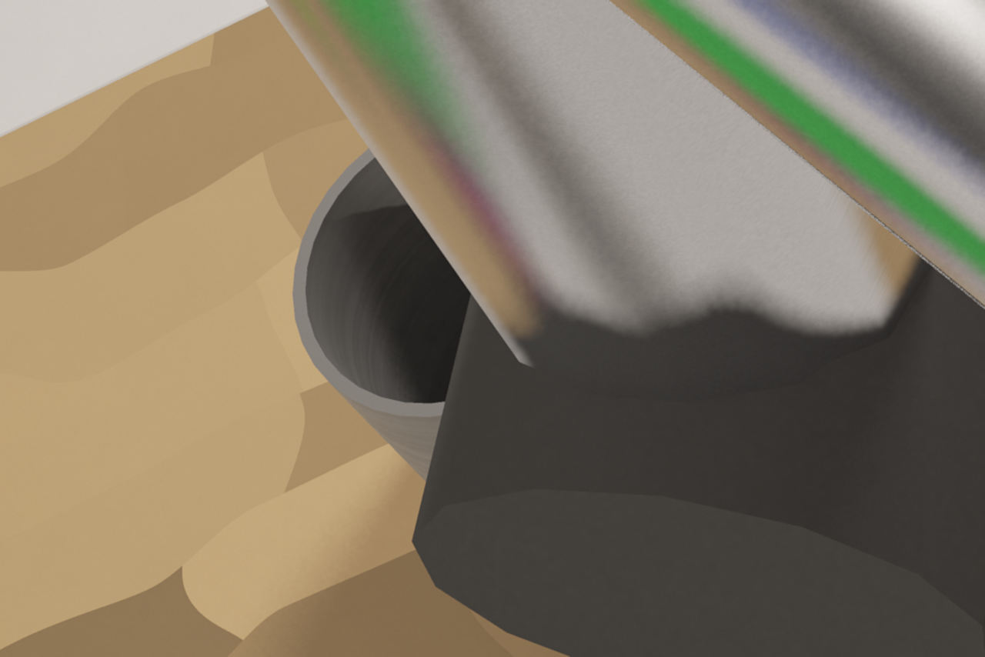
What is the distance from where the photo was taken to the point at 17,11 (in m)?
0.872

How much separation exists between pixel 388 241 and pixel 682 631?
17.3cm

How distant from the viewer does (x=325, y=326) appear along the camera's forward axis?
2.263ft

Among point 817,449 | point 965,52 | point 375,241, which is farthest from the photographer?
point 375,241

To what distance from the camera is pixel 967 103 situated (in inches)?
11.93

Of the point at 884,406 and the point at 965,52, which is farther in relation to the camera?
the point at 884,406

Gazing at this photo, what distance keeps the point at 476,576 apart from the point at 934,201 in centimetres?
25.7

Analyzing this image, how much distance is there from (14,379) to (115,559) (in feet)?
0.208

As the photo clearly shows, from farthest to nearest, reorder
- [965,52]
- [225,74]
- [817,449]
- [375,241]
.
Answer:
[225,74], [375,241], [817,449], [965,52]

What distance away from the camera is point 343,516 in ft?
2.491

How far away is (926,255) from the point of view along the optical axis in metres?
0.324

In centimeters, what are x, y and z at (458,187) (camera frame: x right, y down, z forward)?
(-0.5, -2.0, 45.7)

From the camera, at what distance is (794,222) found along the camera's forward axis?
480mm

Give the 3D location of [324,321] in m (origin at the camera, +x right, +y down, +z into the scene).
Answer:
(-0.036, -0.002, 0.690)

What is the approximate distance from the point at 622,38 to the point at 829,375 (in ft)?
0.355

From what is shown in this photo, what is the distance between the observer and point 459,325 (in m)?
0.746

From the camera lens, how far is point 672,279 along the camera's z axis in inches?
18.80

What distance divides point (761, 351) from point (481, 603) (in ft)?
0.315

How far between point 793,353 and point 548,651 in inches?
9.07

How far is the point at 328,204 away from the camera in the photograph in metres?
0.691

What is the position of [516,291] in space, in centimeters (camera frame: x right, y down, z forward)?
(0.4, -0.6, 48.6)

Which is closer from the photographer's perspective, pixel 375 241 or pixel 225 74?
pixel 375 241

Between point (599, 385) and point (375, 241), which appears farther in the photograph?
point (375, 241)
